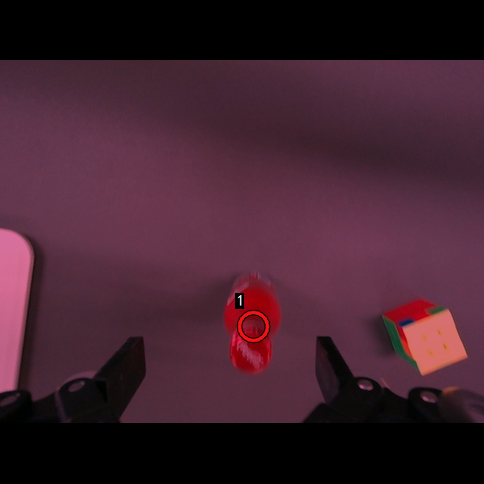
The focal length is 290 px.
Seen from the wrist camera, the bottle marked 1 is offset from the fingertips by 0.6 inches right.
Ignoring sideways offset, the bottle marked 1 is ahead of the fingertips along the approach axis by 2.3 inches.
